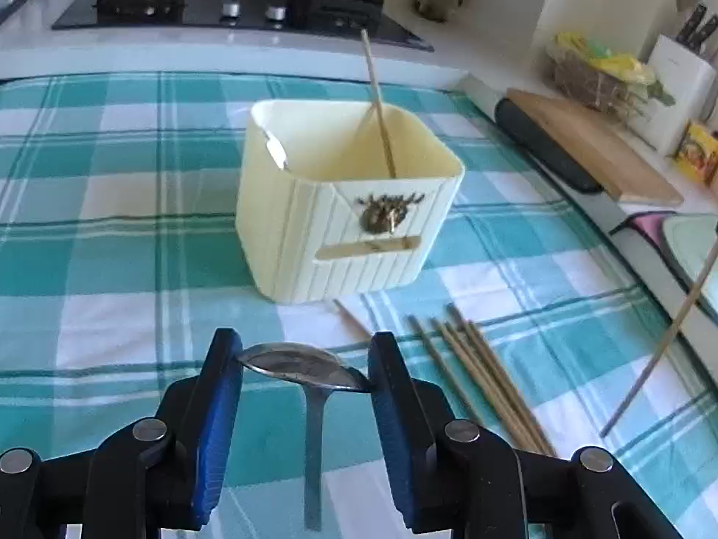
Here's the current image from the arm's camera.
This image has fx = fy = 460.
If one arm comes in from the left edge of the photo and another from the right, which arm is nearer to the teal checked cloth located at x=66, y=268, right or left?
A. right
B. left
B
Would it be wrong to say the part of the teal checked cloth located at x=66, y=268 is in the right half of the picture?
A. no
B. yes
B
